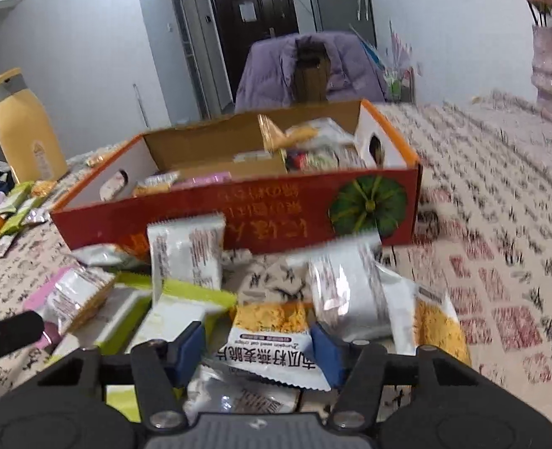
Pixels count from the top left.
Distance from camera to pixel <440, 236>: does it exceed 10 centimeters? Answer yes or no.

Yes.

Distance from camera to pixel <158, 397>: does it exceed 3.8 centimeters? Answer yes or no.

Yes.

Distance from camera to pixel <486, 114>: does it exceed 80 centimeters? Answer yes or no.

No.

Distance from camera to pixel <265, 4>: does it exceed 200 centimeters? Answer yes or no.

Yes.

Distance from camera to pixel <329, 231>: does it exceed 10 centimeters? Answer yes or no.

Yes.

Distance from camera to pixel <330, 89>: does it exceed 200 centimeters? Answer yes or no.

No.

